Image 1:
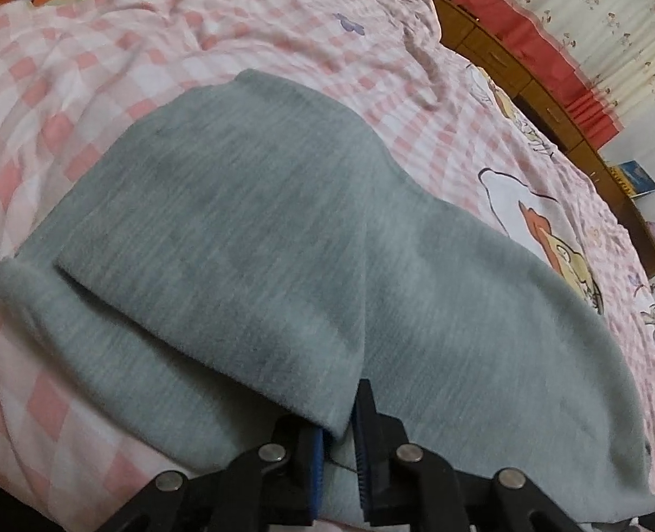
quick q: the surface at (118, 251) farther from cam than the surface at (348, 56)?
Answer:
no
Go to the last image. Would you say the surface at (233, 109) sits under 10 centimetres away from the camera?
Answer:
no
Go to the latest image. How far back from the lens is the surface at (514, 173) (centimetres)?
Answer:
41.4 centimetres
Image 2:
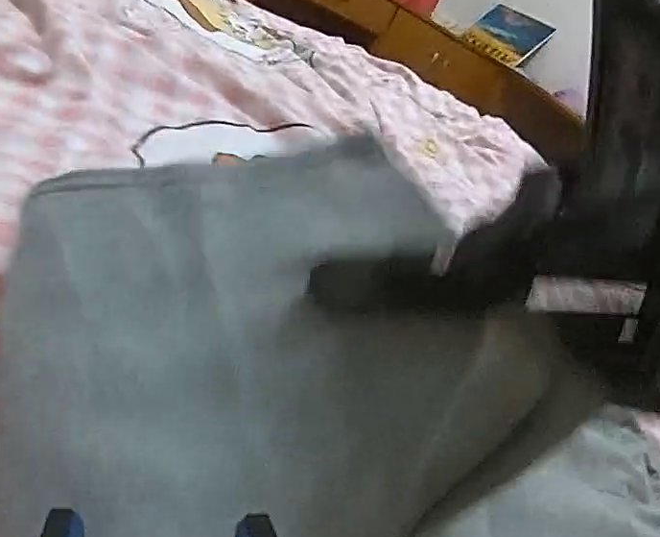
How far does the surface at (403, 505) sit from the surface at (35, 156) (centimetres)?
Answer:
29.6 centimetres
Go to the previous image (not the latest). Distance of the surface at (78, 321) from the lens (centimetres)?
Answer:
7.8 centimetres
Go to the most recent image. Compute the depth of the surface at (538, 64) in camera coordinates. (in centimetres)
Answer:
280.9 centimetres
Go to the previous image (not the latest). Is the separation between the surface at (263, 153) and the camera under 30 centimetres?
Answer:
yes
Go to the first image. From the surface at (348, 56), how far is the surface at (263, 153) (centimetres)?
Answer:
28.2 centimetres
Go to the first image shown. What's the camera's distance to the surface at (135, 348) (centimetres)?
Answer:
8.7 centimetres
